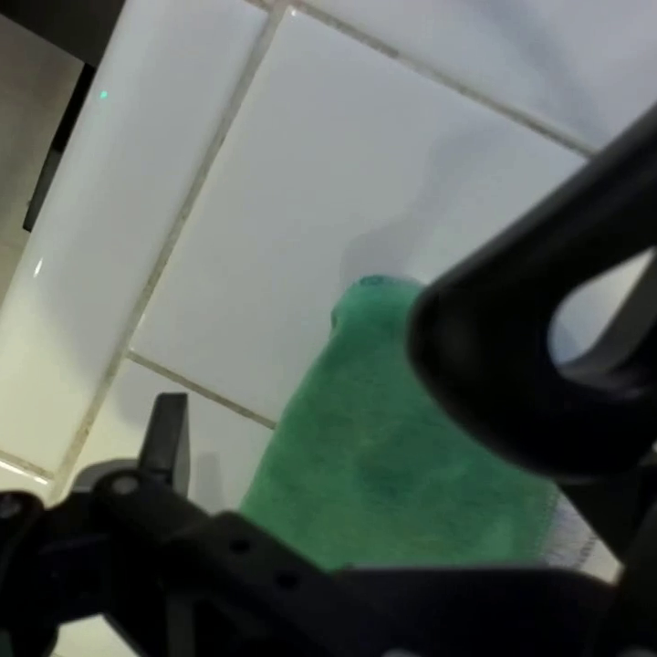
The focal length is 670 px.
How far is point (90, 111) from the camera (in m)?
0.20
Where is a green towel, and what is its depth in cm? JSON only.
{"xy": [378, 491], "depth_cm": 19.7}
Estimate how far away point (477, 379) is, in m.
0.09
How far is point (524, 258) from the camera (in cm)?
8.3
